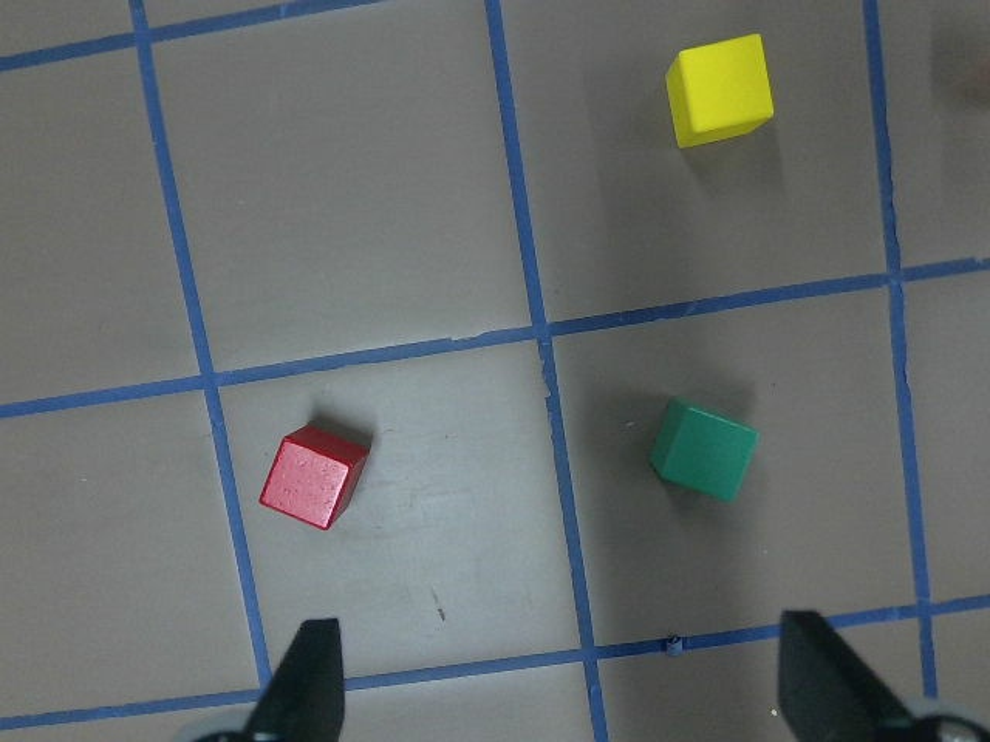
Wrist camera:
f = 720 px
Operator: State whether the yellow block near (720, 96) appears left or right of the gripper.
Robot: Right for the yellow block near (720, 96).
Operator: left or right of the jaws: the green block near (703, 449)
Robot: Right, that's it.
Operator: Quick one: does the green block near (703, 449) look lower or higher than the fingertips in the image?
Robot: The green block near (703, 449) is higher in the image.
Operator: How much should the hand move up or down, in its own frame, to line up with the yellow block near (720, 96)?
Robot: That's 193 mm up, gripper frame.
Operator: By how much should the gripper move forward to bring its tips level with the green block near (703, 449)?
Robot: The green block near (703, 449) is 293 mm ahead.
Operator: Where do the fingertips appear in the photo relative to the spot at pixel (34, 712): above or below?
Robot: The fingertips appear above the spot at pixel (34, 712) in the photo.
